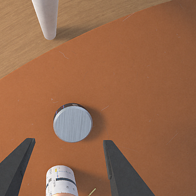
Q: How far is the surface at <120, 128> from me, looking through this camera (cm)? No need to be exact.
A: 40 centimetres from the camera.
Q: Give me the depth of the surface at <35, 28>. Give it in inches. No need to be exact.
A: About 39 inches from the camera.
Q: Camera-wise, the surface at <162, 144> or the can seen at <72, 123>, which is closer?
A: The can seen at <72, 123> is in front.
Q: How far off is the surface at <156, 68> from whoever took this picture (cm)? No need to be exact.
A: Somewhere near 39 centimetres.
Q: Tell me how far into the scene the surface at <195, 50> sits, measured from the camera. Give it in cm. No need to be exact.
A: 42 centimetres.
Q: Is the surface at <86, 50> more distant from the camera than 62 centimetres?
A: No.
